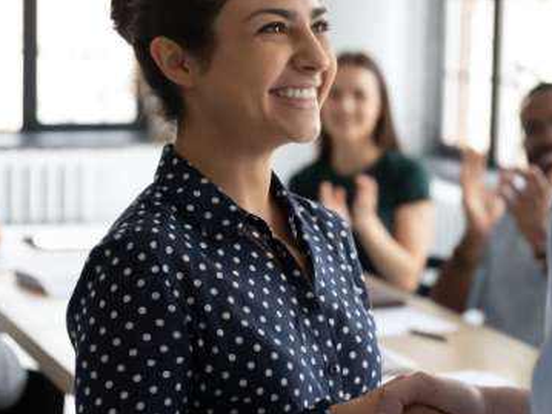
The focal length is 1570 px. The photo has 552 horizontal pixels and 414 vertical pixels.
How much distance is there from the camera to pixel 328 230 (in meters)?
1.90

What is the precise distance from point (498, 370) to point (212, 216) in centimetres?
161

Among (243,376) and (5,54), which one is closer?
(243,376)

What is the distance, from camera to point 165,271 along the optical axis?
1.59 metres

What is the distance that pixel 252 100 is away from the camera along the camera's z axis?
1757 mm

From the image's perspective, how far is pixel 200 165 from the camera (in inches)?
69.8

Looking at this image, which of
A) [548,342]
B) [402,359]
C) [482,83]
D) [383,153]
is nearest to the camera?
[548,342]

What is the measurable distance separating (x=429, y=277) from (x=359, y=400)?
179 inches

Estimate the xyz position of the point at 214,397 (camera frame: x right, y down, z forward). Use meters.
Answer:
(-0.06, 0.19, 1.61)

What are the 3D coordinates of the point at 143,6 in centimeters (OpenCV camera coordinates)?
(-15, -23, 181)

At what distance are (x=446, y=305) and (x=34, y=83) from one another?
18.1 ft

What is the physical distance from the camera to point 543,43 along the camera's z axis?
787cm

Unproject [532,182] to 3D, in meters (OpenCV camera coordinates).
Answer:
(0.62, -0.06, 3.80)

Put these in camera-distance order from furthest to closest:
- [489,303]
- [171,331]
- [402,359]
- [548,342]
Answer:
[489,303], [402,359], [171,331], [548,342]

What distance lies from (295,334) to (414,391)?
149mm

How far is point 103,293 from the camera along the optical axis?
5.19ft

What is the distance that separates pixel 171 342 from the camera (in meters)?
1.56

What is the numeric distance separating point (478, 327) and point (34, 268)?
1.27 m

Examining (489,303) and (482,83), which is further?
(482,83)

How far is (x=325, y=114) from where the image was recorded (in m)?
4.72

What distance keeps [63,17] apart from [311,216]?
758 centimetres

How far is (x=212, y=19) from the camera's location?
175cm
